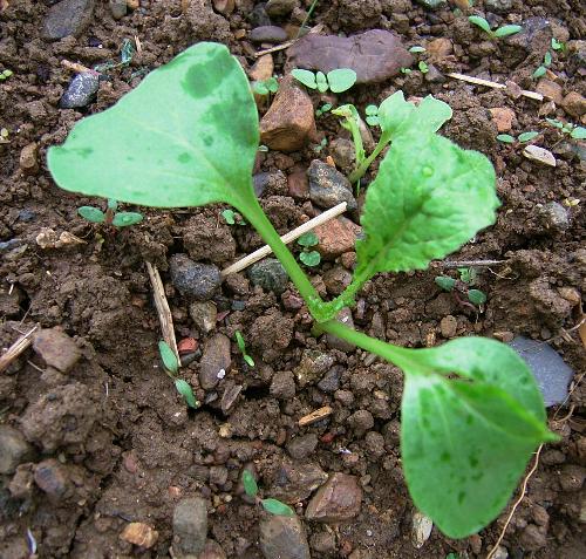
From the viewpoint of this photo, the brown rock at [352, 54] is 141 millimeters away.
The depth of the large green leaf at [170, 138] is 110 millimeters.
Along the camera's viewing axis, the small stone at [288, 118] is 131 millimeters out.
The depth of the wooden stick at [285, 239] is 127 millimeters.
The depth of the seedling plant at [400, 236] is 110 millimeters.
The photo places the small sprout at [243, 348] at a depth of 121 millimeters.
